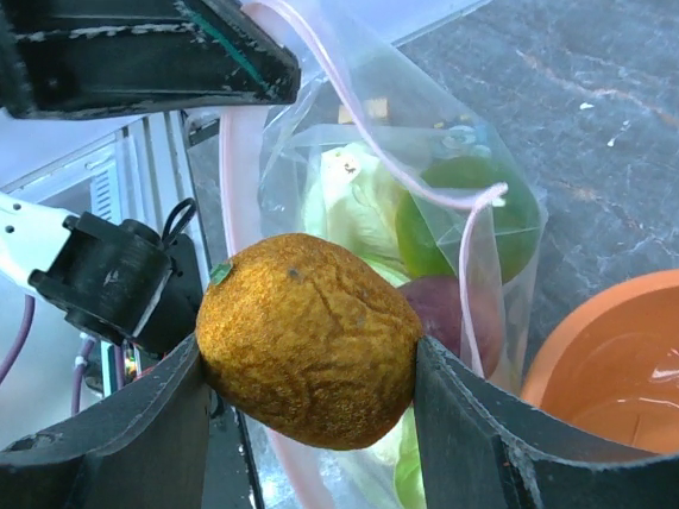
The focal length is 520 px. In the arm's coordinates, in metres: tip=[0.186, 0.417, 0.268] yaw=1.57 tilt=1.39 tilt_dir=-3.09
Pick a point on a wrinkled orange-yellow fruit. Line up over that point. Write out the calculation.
Wrinkled orange-yellow fruit: pixel (308, 338)
Spot straight below the gripper: (315, 344)
Offset right in the image ≈ 0.007 m
Offset up in the image ≈ -0.010 m
Image right, in the arm's axes = (cos(yaw), sin(yaw)) = (cos(1.57), sin(1.57)) = (0.001, 1.000)
Image up, in the arm's axes = (-sin(yaw), cos(yaw)) = (-1.000, 0.001)
Move = offset right × image right + offset up × image up = 0.007 × (0.001, 1.000) + (-0.010) × (-1.000, 0.001) = (0.010, 0.007) m
Goal = tip + move = (0.186, 0.417) + (0.010, 0.007) = (0.196, 0.424) m
Distance to move = √(0.010² + 0.007²) = 0.012 m
Lined up to begin with (within 0.02 m)? 0.012 < 0.02, so yes
